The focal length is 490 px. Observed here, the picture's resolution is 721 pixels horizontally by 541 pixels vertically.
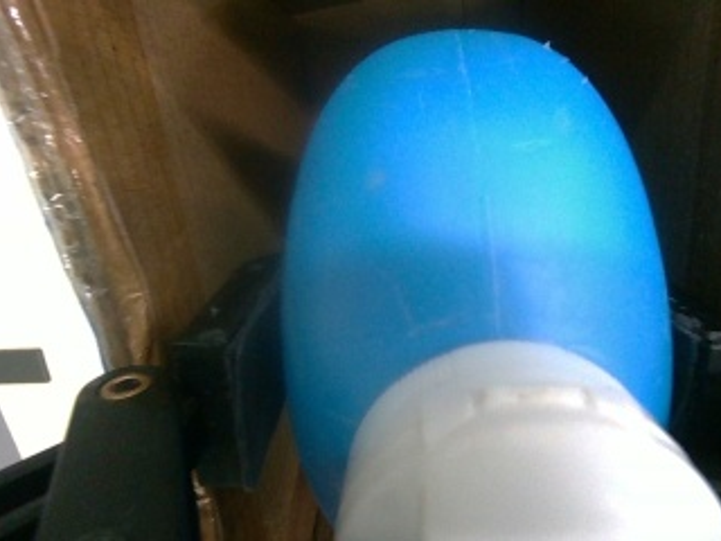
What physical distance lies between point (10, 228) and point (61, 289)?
0.039 m

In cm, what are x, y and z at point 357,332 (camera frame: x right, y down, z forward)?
(0.0, 0.9, 7.0)

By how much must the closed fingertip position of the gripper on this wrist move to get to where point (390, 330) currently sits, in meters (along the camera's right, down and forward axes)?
(-0.013, 0.001, -0.044)

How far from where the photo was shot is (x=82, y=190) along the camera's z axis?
66 mm

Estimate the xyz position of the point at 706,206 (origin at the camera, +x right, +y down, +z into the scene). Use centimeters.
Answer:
(5.9, -1.1, 7.9)

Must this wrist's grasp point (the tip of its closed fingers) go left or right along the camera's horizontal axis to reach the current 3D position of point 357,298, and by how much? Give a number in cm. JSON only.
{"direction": "left", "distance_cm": 1.8}

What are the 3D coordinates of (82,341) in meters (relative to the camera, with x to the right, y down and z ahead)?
(-0.153, 0.039, 0.280)

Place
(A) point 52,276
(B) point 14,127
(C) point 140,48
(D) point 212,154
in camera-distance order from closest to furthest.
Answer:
(B) point 14,127 < (C) point 140,48 < (D) point 212,154 < (A) point 52,276

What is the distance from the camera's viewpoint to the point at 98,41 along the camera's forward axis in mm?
71

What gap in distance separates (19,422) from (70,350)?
66 mm

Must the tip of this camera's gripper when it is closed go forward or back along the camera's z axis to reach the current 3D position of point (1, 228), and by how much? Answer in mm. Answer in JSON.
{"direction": "forward", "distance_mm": 150}

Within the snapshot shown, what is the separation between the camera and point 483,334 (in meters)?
0.065

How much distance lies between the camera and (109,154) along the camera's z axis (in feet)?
0.234

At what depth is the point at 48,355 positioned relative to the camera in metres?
0.286

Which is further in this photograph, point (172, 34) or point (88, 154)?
point (172, 34)

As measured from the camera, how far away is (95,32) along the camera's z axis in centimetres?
7.1

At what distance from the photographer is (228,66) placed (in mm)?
116

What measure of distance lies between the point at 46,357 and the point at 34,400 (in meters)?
0.032

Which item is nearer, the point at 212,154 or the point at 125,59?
the point at 125,59

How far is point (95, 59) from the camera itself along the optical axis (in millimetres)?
71

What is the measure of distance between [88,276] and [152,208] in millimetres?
21

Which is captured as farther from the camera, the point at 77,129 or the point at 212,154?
the point at 212,154

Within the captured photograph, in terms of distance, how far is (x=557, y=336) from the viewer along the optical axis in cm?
6.5

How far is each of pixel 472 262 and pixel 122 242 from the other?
4.9cm

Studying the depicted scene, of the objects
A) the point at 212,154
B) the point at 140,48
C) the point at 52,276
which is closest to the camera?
the point at 140,48

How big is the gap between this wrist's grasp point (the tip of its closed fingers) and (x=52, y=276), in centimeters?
23.7

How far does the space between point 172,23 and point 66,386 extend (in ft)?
0.869
